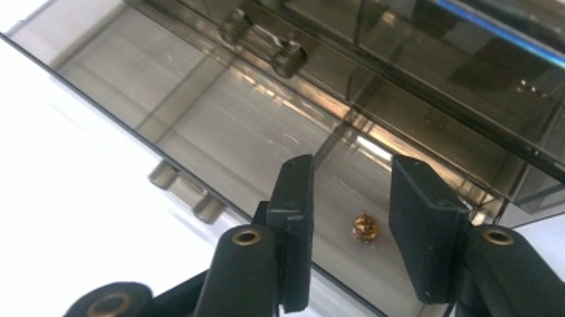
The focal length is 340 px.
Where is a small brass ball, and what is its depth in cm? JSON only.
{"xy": [362, 226], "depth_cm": 14.9}
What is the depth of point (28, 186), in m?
0.16
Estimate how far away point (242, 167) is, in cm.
16.3
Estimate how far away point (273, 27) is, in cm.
11.9
